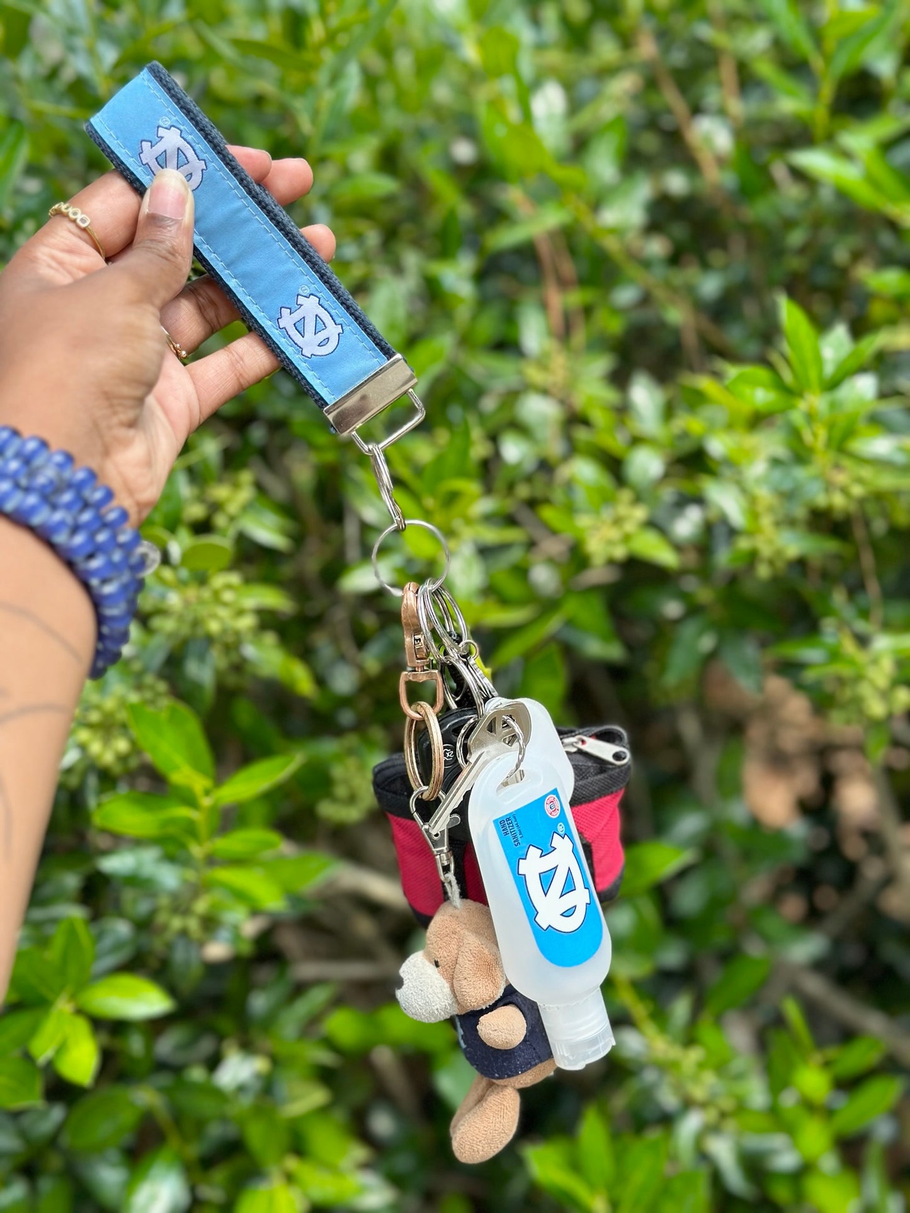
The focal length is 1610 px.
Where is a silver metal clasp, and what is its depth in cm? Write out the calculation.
Position in the image: (381, 457)
Opposite edges: (396, 529), (409, 388)
Size in pixels = sqrt((409 - 396)^2 + (529 - 388)^2) = 142 px
Real size ≈ 4.4 cm
Depth = focal length * real size / size in pixels = 1610 * 4.4 / 142 = 49.9 cm
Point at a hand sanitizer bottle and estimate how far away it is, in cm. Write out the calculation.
Position in the image: (545, 892)
Opposite edges: (523, 699), (578, 1066)
Size in pixels = sqrt((578 - 523)^2 + (1066 - 699)^2) = 371 px
Real size ≈ 10.6 cm
Depth = focal length * real size / size in pixels = 1610 * 10.6 / 371 = 46.0 cm
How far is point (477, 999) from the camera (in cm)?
46.1
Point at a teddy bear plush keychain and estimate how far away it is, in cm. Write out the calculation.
Position in the image: (500, 870)
Opposite edges: (446, 593), (510, 1137)
Size in pixels = sqrt((510 - 446)^2 + (1137 - 593)^2) = 548 px
Real size ≈ 16.0 cm
Depth = focal length * real size / size in pixels = 1610 * 16.0 / 548 = 47.0 cm
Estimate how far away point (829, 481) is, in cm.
64.9
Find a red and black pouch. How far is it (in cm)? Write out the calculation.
Position in the image: (467, 872)
Opposite edges: (392, 833), (620, 799)
Size in pixels = sqrt((620 - 392)^2 + (833 - 799)^2) = 231 px
Real size ≈ 7.1 cm
Depth = focal length * real size / size in pixels = 1610 * 7.1 / 231 = 49.5 cm
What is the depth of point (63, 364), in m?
0.454
